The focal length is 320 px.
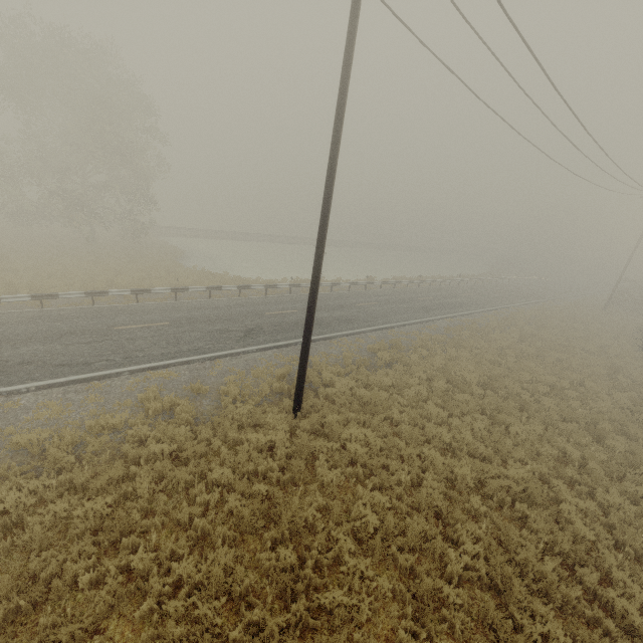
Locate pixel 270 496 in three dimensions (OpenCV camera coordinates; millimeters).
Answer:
(-1215, 4198, 7699)

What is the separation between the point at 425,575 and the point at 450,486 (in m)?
3.14

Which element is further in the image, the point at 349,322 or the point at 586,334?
the point at 586,334

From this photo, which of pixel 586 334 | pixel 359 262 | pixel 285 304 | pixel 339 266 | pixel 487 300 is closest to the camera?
pixel 285 304

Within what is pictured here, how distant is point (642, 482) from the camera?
9.46 metres

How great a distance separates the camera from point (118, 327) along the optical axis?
14156mm

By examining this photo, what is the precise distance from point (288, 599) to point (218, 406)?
594 cm

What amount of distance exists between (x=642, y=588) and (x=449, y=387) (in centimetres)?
763

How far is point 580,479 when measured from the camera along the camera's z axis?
9430 mm

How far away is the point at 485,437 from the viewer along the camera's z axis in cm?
1059

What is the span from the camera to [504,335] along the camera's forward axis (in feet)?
69.7

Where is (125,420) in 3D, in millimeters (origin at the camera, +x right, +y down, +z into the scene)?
(-5599, 2821, 9164)

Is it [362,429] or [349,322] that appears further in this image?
[349,322]

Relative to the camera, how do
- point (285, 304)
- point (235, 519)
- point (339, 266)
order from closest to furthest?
point (235, 519) < point (285, 304) < point (339, 266)

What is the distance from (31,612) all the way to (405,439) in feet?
29.2

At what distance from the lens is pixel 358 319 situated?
65.9 feet

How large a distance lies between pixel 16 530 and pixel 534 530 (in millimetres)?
10832

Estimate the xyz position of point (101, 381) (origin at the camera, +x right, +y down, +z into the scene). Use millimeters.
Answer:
(-7292, 1986, 10680)

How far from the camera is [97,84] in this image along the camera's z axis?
25562 millimetres

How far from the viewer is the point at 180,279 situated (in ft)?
75.2

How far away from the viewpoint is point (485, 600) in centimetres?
620

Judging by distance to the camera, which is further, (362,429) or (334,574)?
(362,429)
